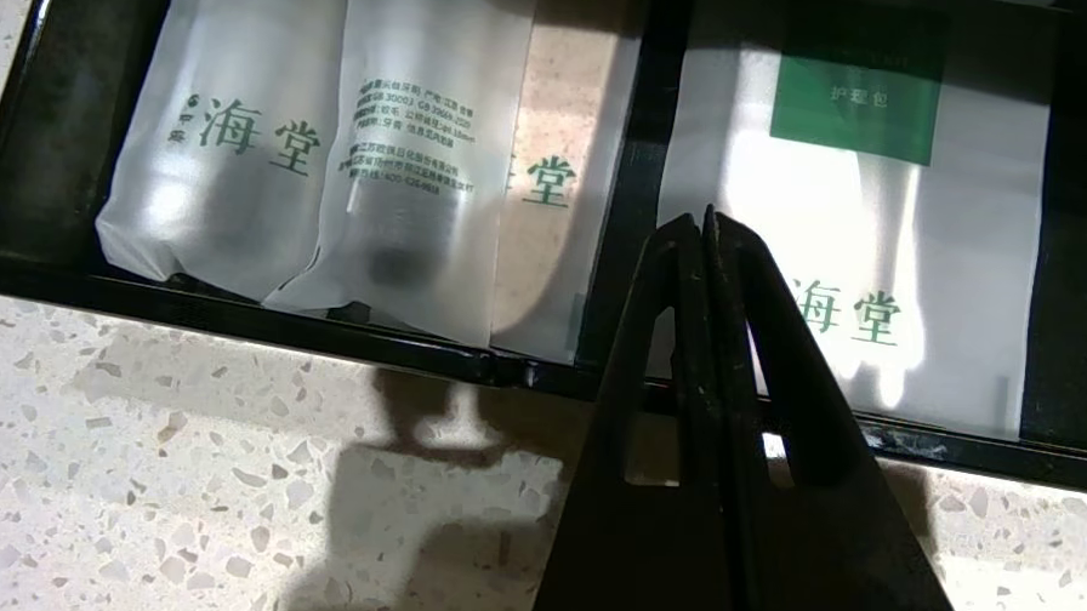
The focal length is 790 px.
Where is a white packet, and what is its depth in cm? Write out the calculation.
Pixel: (206, 216)
Endpoints: (147, 74), (335, 111)
Span in the image = √((335 - 147)² + (111 - 74)²) = 192 px
Actual span ≈ 3.4 cm
Distance = focal length · actual span / span in the image = 790 · 3.4 / 192 = 14.0 cm
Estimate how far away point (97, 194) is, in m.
0.138
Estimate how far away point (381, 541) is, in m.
0.152
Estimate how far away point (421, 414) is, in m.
0.156
